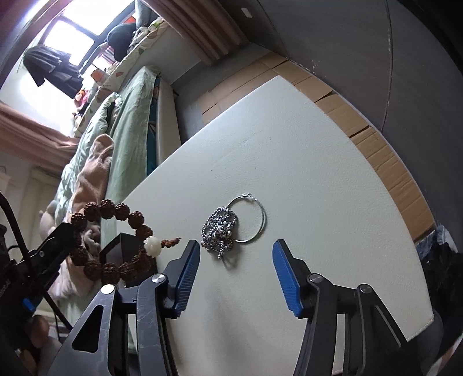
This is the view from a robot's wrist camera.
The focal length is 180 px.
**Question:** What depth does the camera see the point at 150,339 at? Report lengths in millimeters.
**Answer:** 41

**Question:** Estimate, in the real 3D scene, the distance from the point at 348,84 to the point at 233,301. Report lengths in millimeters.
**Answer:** 789

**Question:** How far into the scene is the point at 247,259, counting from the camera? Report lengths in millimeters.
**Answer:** 170

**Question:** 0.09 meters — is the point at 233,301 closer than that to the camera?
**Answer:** No

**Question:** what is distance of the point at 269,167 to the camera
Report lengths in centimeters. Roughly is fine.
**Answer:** 19

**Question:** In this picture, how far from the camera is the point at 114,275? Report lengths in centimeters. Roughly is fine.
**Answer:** 12

